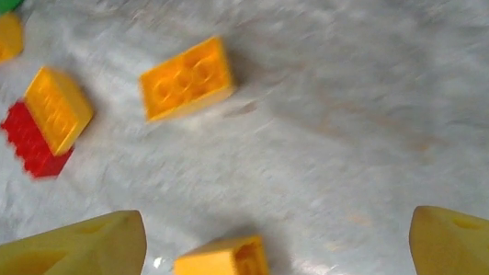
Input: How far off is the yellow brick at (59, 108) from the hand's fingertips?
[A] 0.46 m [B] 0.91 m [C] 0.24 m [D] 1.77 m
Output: C
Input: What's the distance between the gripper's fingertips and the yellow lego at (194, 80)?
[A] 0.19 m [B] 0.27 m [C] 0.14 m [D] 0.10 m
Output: C
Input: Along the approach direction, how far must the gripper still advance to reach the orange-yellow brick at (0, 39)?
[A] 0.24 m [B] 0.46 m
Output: A
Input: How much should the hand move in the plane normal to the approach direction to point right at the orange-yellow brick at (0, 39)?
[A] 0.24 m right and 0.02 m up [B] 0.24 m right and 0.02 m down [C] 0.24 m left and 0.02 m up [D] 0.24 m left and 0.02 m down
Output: D
